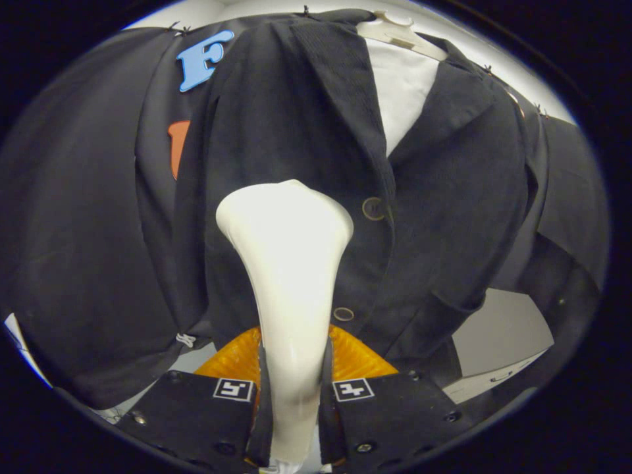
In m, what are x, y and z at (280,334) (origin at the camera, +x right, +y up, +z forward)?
(-0.019, -0.061, 0.104)

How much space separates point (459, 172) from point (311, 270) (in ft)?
0.557

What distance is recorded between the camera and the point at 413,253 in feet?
0.626

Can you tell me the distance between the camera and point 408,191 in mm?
176

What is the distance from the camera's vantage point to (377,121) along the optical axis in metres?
0.141

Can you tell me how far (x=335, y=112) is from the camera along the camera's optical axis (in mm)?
141

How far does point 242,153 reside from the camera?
173 mm

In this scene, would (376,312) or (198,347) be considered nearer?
(376,312)

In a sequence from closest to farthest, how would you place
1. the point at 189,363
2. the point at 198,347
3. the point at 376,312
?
the point at 376,312 < the point at 189,363 < the point at 198,347

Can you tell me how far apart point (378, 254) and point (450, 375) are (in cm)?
26.9

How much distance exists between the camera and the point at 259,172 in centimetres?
17.3

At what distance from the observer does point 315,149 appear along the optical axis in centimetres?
16.2

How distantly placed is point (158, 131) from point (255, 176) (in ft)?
2.378

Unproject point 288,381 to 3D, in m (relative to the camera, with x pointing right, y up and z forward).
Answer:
(-0.013, -0.088, 0.089)

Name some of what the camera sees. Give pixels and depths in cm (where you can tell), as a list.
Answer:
- dark corduroy jacket (299, 118): 15.5 cm
- white hanger (392, 33)
- glossy white plastic garment steamer (287, 264): 11.9 cm

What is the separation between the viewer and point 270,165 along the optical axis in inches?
6.66

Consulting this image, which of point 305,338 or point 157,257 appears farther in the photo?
point 157,257

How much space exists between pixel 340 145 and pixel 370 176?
0.037 meters
